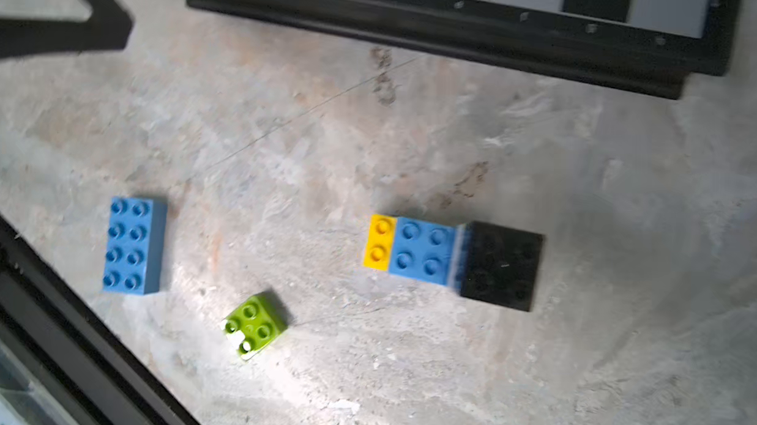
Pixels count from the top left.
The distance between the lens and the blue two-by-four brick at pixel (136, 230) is 11.5 in.
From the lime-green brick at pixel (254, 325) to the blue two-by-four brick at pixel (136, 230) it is 4.1 in.
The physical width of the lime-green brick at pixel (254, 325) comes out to 1.3 in.
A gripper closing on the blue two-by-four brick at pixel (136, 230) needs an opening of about 1.5 in.
